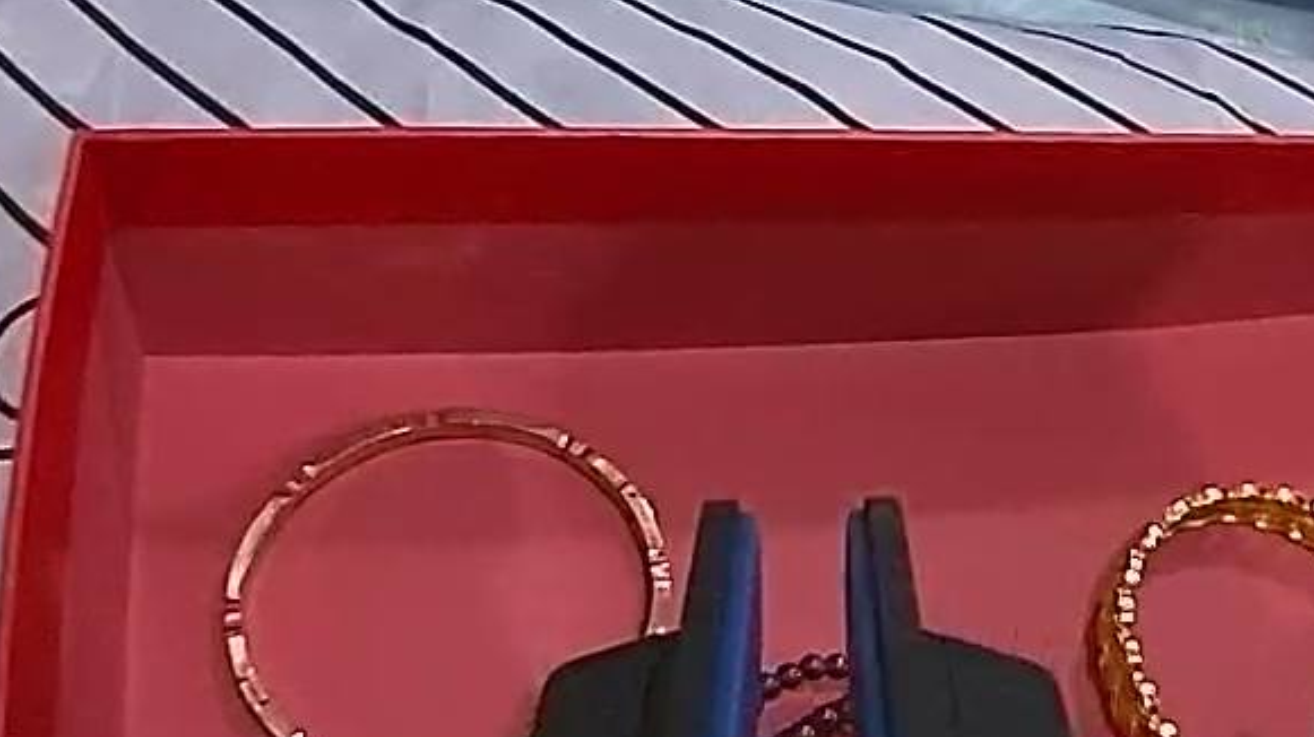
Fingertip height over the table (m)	0.061
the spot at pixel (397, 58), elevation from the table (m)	0.000
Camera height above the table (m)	0.180
